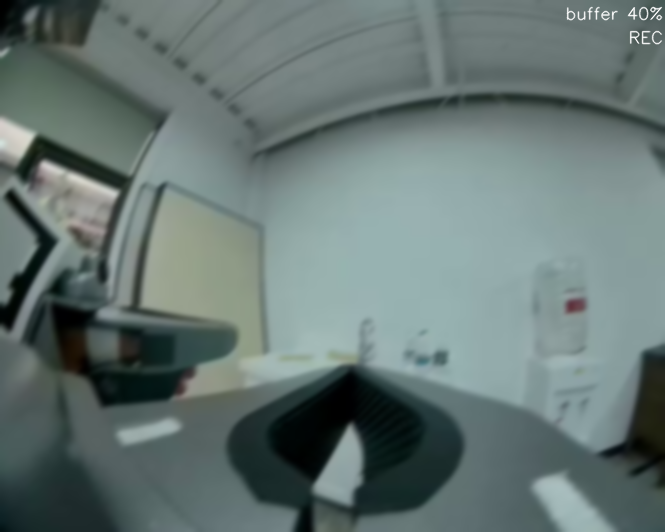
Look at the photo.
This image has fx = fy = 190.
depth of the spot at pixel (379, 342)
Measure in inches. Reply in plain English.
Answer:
The spot at pixel (379, 342) is at a depth of 41.6 inches.
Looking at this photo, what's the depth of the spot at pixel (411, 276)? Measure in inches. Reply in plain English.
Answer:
The distance between the lens and the spot at pixel (411, 276) is 41.0 inches.
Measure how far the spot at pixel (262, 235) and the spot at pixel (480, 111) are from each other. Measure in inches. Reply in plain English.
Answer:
The Euclidean distance from the spot at pixel (262, 235) to the spot at pixel (480, 111) measures 80.4 inches.
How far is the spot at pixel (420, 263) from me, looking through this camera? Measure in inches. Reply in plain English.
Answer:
The distance between the lens and the spot at pixel (420, 263) is 40.5 inches.
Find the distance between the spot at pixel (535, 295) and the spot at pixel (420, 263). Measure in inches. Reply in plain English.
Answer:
In the real scene, the spot at pixel (535, 295) and the spot at pixel (420, 263) are separated by 26.1 inches, point to point.
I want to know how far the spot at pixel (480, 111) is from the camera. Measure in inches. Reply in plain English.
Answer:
The estimated depth of the spot at pixel (480, 111) from the camera is 38.5 inches.
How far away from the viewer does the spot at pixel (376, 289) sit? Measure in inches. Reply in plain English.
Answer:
Measured from the camera, the spot at pixel (376, 289) is 44.4 inches away.
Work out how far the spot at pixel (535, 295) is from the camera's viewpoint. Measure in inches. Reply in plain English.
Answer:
Looking through the camera, the spot at pixel (535, 295) is about 26.9 inches away.
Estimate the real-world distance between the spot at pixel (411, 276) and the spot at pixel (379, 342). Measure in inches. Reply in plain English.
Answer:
Measured in 3D, the distance from the spot at pixel (411, 276) to the spot at pixel (379, 342) is 16.8 inches.
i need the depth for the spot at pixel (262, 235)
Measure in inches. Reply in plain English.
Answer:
The spot at pixel (262, 235) has a depth from the camera of 68.1 inches.
